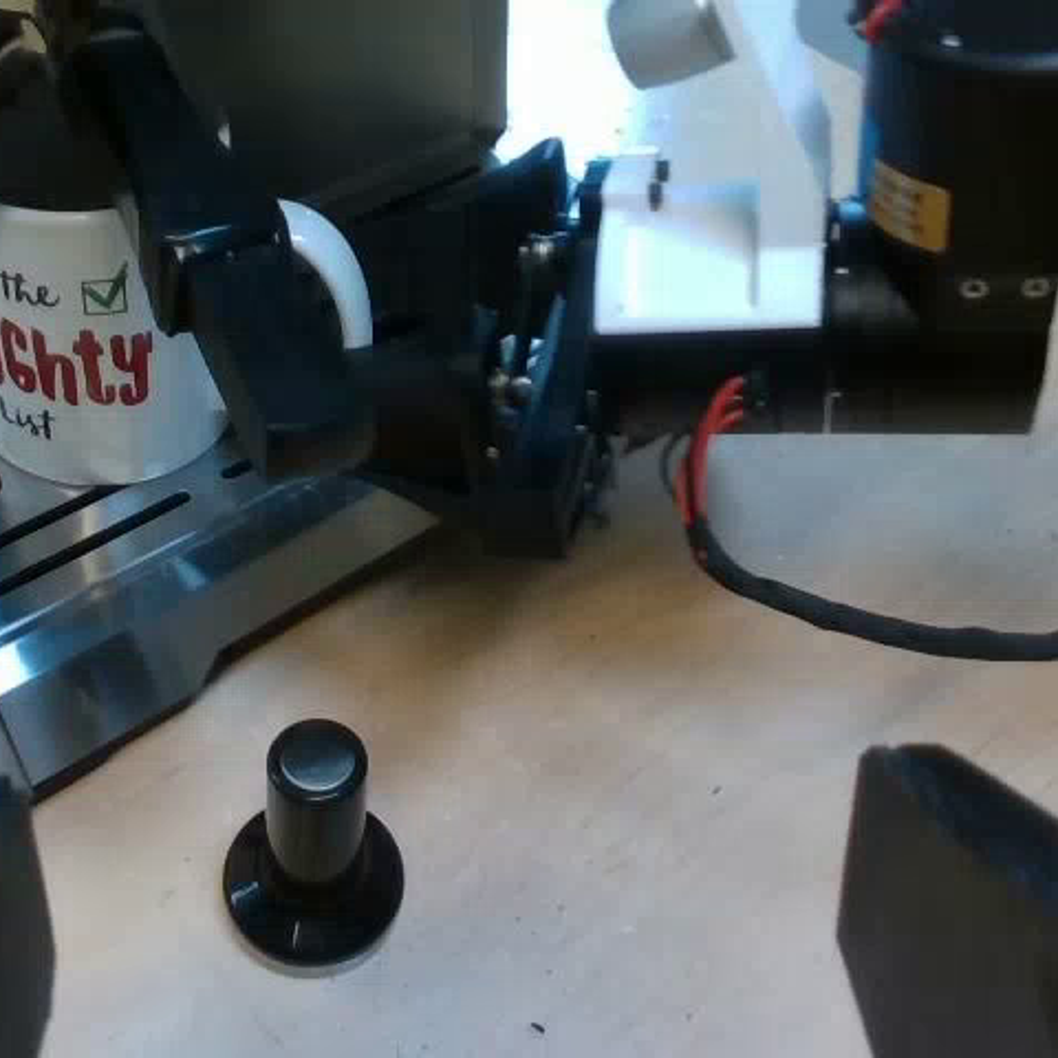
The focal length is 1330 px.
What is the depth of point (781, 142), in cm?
29.6
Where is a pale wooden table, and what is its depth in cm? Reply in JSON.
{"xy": [633, 728], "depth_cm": 41.9}
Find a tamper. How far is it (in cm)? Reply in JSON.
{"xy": [316, 849], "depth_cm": 33.6}
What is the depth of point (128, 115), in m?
0.265
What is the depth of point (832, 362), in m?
0.311
